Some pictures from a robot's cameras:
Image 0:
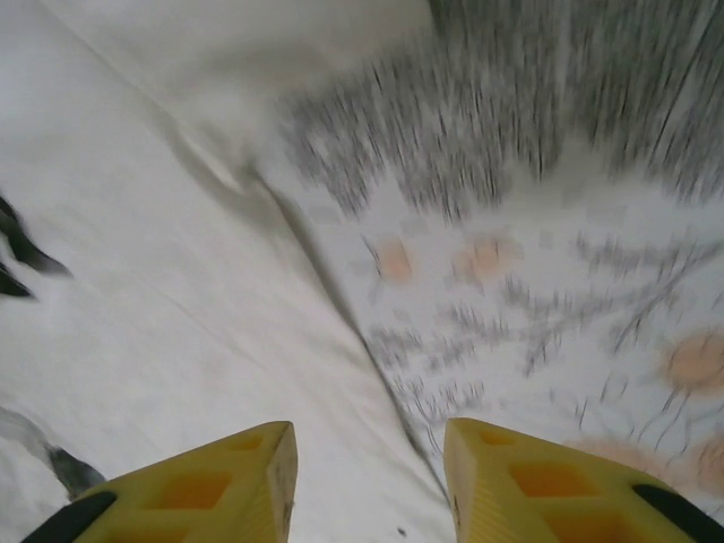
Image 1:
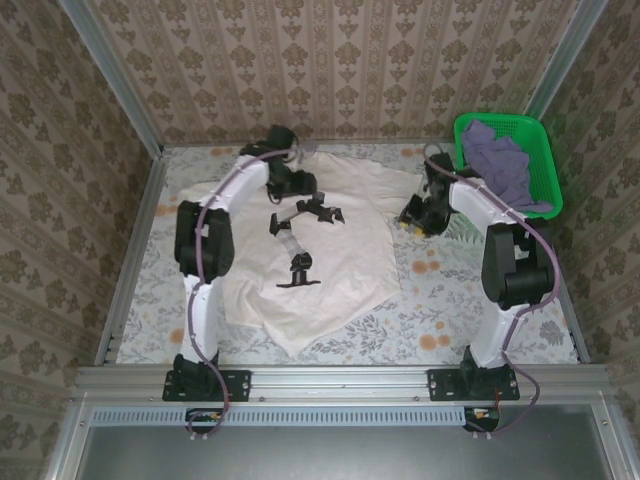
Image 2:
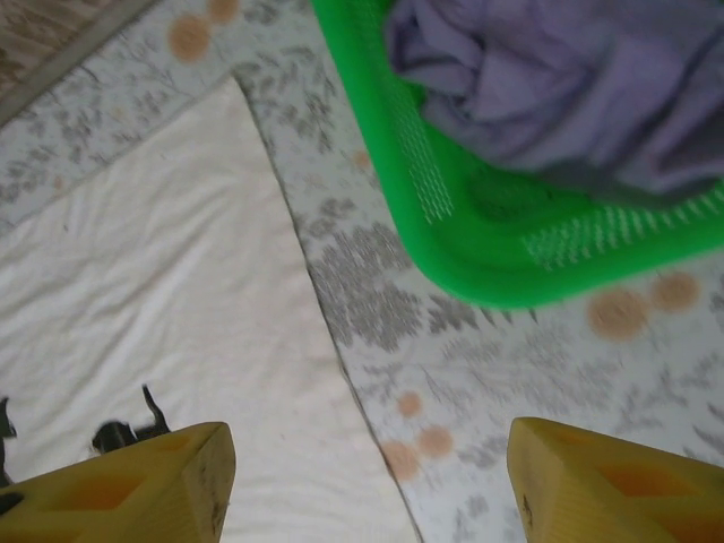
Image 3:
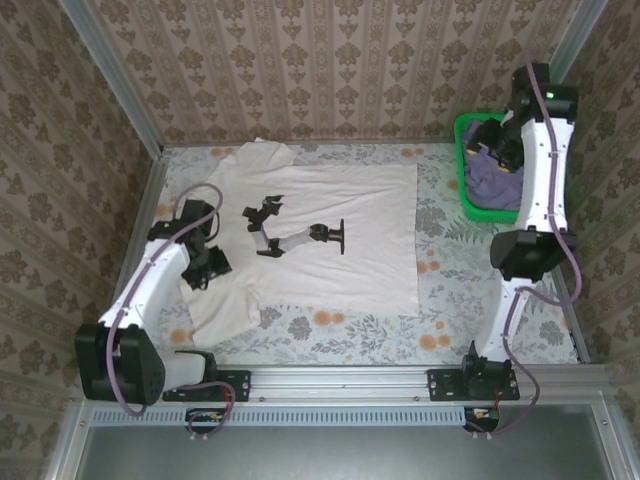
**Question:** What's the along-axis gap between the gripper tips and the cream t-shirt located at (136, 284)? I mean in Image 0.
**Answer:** The cream t-shirt located at (136, 284): 10.6 cm.

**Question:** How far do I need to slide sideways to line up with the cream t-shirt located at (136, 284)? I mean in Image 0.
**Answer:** About 10.2 cm to the left, I think.

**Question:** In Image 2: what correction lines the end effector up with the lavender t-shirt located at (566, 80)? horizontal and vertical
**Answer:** Move 12.6 cm to the right and 6.4 cm up to align with the lavender t-shirt located at (566, 80).

